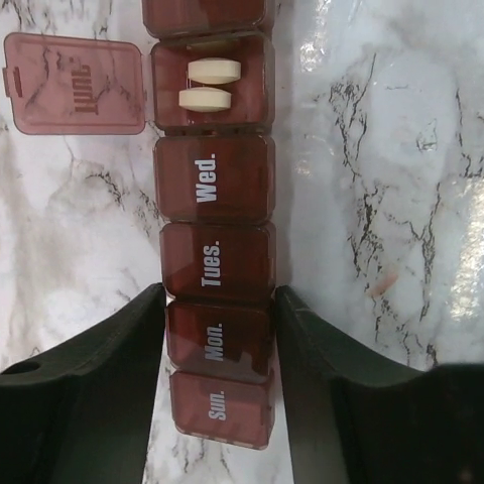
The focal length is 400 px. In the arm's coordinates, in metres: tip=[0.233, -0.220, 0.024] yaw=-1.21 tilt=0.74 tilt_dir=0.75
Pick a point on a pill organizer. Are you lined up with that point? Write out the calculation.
Pill organizer: pixel (209, 68)
Spot straight below the gripper: (220, 296)
Error right in the picture ≈ 0.003 m
Error up in the picture ≈ 0.077 m
Picture right, in the arm's axes = (cos(yaw), sin(yaw)) = (cos(-1.21), sin(-1.21)) = (0.353, -0.936)
Picture up, in the arm's axes = (-sin(yaw), cos(yaw)) = (0.936, 0.353)
Move = error right × picture right + error up × picture up = 0.003 × (0.353, -0.936) + 0.077 × (0.936, 0.353) = (0.073, 0.024) m
New position = tip + move = (0.233, -0.220) + (0.073, 0.024) = (0.306, -0.196) m
Length of the move = √(0.073² + 0.024²) = 0.077 m
Lined up (within 0.02 m)? 0.077 ≥ 0.02, so no
